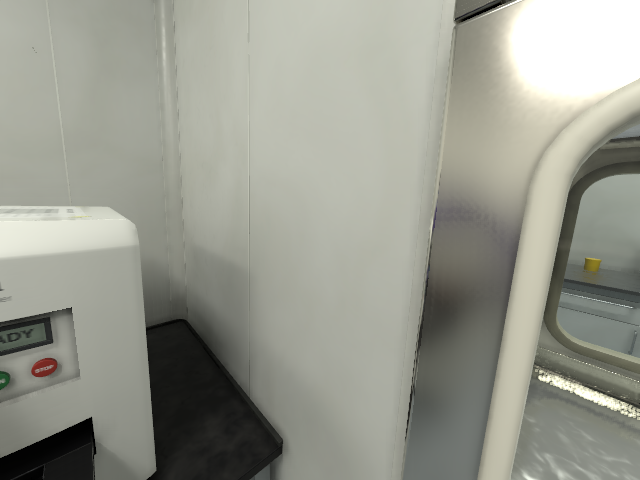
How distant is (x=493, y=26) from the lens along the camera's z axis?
19.5 cm

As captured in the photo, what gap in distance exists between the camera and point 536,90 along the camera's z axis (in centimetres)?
18.0

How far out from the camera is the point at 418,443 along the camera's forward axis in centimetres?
27.1

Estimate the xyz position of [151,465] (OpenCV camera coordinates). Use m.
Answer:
(-0.314, 0.420, 0.461)

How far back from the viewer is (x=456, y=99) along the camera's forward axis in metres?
0.22

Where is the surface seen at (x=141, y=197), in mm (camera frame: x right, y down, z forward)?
(-664, -158, 921)

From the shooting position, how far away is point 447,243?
232mm

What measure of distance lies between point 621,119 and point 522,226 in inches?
3.11

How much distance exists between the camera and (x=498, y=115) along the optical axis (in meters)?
0.20

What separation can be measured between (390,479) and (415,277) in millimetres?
300

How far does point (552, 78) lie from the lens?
0.568 feet

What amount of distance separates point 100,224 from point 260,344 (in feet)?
1.32

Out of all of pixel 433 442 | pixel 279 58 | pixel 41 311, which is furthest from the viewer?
pixel 279 58

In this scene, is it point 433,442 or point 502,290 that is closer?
point 502,290

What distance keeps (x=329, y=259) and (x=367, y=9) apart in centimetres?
34.2

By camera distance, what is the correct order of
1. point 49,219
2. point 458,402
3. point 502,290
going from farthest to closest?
point 49,219 → point 458,402 → point 502,290

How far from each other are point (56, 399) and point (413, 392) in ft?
1.58

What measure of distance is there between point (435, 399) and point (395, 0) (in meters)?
0.45

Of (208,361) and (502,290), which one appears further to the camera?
(208,361)

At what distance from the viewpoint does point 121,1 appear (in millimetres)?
808

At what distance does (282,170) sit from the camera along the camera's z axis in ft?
1.57

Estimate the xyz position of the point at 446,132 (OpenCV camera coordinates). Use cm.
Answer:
(11.5, -9.8, 22.5)

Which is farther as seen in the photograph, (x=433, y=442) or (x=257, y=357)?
(x=257, y=357)
